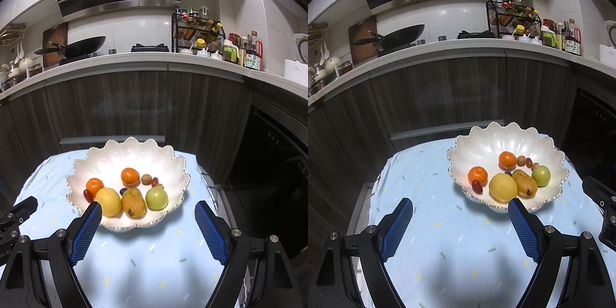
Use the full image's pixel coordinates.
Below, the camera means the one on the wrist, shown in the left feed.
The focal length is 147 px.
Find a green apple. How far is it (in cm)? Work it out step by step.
Pixel: (157, 199)
Edges: (146, 203), (166, 193)
Apparent span = sqrt((166 - 146)^2 + (203 - 193)^2) = 22 px
Actual span ≈ 4.7 cm
Depth = focal length * actual span / apparent span = 147 * 4.7 / 22 = 31.4 cm
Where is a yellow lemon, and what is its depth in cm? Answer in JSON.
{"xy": [108, 201], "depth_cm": 27.6}
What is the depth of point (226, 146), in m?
0.709
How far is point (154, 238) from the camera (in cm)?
26.2
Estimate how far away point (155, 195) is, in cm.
29.5
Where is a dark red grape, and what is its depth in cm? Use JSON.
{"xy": [88, 195], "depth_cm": 30.7}
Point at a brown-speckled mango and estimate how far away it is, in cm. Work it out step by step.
Pixel: (133, 203)
Edges: (122, 209), (143, 199)
Apparent span = sqrt((143 - 122)^2 + (209 - 199)^2) = 23 px
Actual span ≈ 4.8 cm
Depth = focal length * actual span / apparent span = 147 * 4.8 / 23 = 30.7 cm
